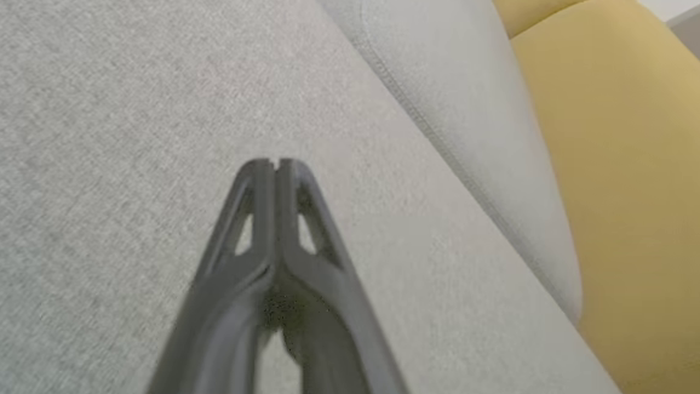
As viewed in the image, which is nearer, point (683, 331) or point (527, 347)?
point (527, 347)

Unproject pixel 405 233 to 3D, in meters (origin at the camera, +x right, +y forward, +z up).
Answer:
(0.029, 0.334, -0.019)

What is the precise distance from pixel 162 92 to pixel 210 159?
3.1cm

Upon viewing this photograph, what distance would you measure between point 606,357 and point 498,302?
0.547 meters

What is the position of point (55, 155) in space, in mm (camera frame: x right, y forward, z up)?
(-87, 166, 12)

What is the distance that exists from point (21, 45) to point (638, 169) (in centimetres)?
107.6

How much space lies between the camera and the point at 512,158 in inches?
31.01

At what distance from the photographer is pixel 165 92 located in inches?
8.54

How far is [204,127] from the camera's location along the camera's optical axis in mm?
227

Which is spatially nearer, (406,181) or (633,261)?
(406,181)

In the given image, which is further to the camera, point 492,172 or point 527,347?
point 492,172

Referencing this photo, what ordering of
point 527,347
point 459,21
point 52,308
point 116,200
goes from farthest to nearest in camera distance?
point 459,21
point 527,347
point 116,200
point 52,308

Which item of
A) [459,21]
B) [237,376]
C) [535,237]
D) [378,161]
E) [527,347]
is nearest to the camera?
[237,376]

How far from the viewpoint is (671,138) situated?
3.540 feet

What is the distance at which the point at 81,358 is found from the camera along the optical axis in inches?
5.99

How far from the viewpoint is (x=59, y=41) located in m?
0.184

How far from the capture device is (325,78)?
0.346 meters

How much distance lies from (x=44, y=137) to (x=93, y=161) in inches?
0.66

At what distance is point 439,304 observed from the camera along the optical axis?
328mm

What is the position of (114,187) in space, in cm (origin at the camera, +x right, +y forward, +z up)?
(-7.4, 18.0, 0.3)

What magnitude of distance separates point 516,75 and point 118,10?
41.97 inches

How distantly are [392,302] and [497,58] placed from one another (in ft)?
2.711

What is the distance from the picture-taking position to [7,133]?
0.511ft
